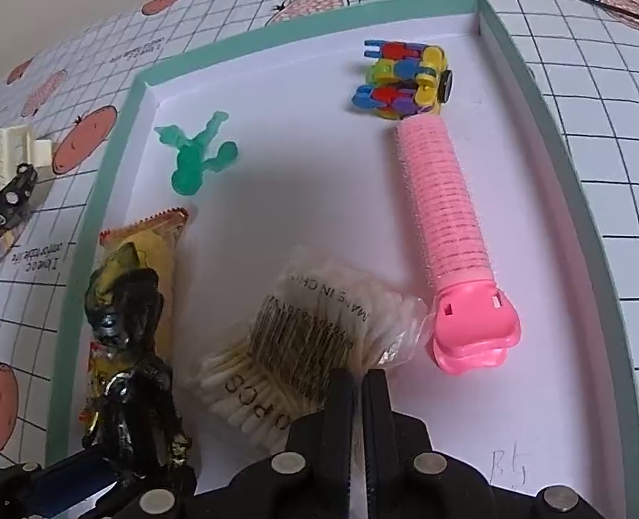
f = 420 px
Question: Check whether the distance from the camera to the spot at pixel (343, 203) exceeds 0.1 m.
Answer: yes

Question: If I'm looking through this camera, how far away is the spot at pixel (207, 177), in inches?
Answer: 8.8

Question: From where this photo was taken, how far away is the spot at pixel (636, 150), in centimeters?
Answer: 16.5

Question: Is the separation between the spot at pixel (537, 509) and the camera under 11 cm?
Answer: yes

